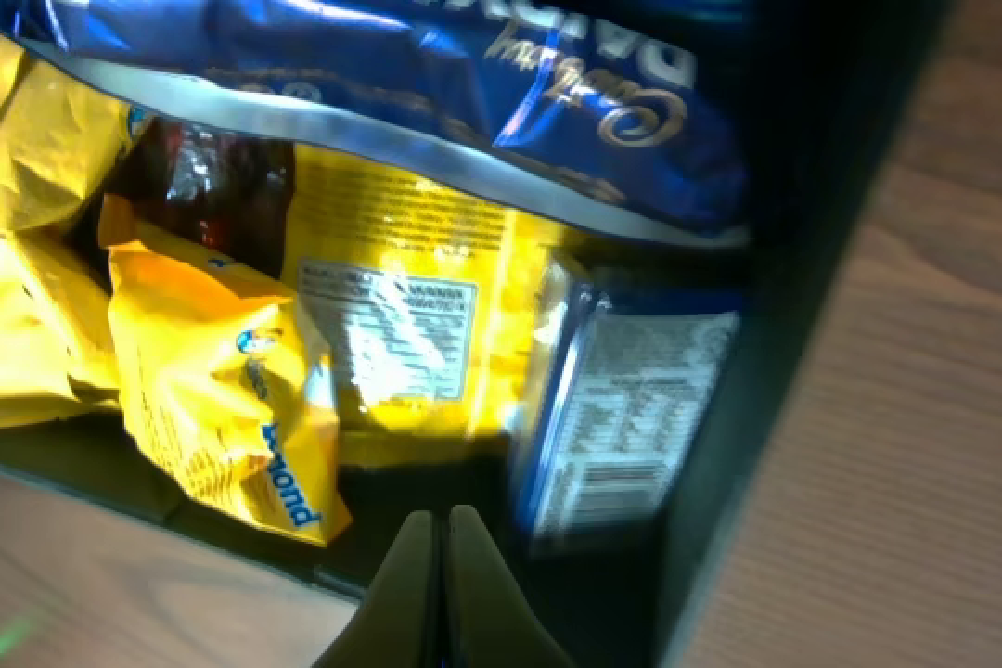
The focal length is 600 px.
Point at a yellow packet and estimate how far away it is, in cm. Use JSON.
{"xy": [219, 344], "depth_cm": 11.4}
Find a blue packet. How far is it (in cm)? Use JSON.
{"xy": [633, 336], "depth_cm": 12.0}
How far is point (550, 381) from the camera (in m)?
0.128
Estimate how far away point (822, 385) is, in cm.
16.5
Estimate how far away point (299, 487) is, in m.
0.137
